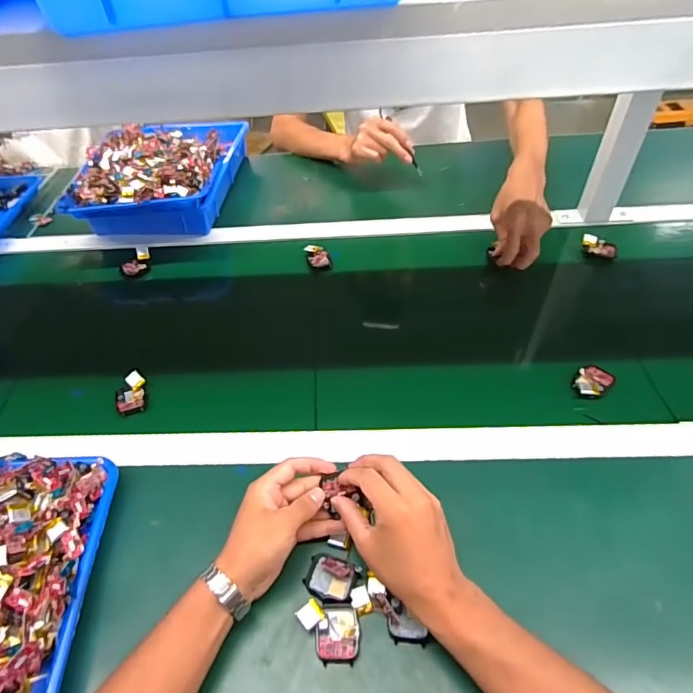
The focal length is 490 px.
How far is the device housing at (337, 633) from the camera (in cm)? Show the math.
Endpoints: (337, 604), (337, 662)
Actual size ≈ 5.1 cm
Apparent size = 662 - 604 = 58 px
Depth = focal length · actual size / apparent size = 490 · 5.1 / 58 = 43.1 cm
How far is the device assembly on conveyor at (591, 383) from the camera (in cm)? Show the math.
Endpoints: (572, 381), (615, 381)
Actual size ≈ 5.4 cm
Apparent size = 615 - 572 = 43 px
Depth = focal length · actual size / apparent size = 490 · 5.4 / 43 = 61.5 cm
